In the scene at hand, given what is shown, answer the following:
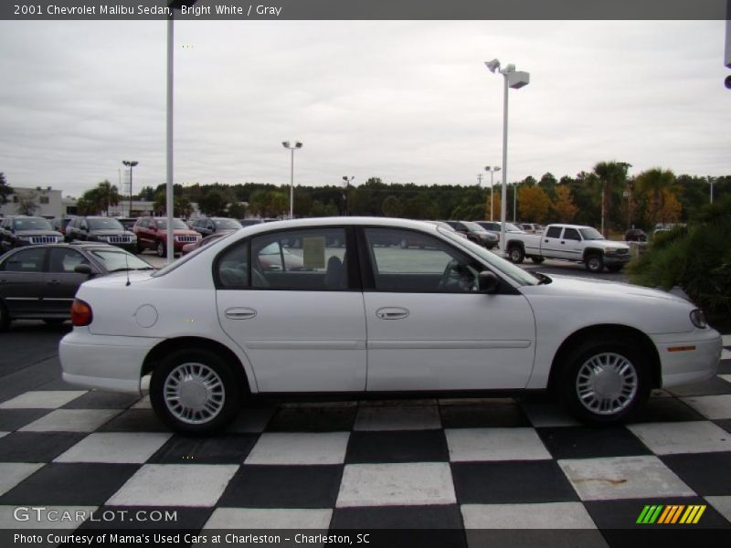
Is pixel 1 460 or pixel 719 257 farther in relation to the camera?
pixel 719 257

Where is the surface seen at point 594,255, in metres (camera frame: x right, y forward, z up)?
(8.49, 23.23, 0.69)

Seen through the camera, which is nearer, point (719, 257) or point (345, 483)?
point (345, 483)

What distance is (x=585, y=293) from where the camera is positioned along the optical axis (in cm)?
477

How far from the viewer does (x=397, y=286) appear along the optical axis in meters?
4.71

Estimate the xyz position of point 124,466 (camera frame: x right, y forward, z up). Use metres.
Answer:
(-1.64, 4.27, -1.31)

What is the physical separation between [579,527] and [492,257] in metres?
2.25

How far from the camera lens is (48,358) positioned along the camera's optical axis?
7824 millimetres

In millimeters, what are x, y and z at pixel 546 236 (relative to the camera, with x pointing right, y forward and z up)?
(7381, 25484, 1543)

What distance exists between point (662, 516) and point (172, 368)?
3.37 meters

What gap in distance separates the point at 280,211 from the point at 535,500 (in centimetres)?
6783

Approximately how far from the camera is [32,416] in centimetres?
538

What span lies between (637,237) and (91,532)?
48.1m

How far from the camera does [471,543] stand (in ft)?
10.4

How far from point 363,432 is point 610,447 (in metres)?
1.79

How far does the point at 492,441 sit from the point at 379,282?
1431 millimetres

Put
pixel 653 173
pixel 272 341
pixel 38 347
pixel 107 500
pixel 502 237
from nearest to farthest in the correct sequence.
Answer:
pixel 107 500 → pixel 272 341 → pixel 38 347 → pixel 502 237 → pixel 653 173

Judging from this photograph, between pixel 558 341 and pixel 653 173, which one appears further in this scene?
pixel 653 173

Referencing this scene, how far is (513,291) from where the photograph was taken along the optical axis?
468 centimetres

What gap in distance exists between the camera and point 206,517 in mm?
3525

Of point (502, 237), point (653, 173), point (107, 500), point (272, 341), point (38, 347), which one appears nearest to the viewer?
point (107, 500)

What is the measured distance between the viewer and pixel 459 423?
5.00m

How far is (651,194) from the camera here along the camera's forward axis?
161 ft
